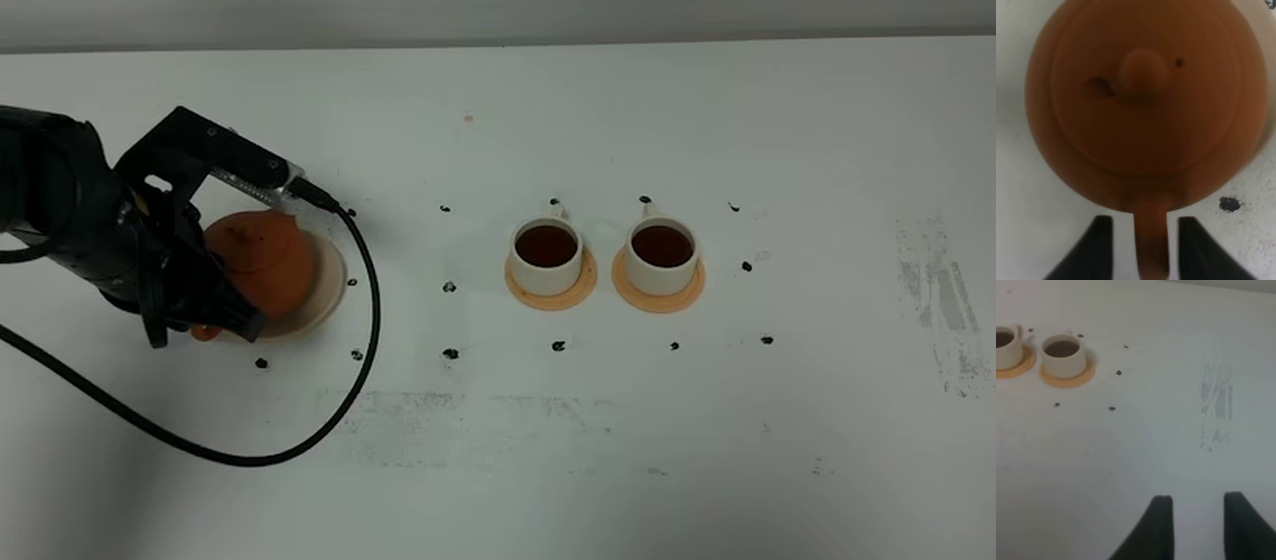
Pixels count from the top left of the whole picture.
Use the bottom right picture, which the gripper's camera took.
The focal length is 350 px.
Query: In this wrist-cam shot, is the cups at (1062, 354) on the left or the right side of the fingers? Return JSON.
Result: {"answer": "left"}
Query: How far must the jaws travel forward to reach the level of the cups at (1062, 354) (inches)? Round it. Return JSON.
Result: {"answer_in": 16}
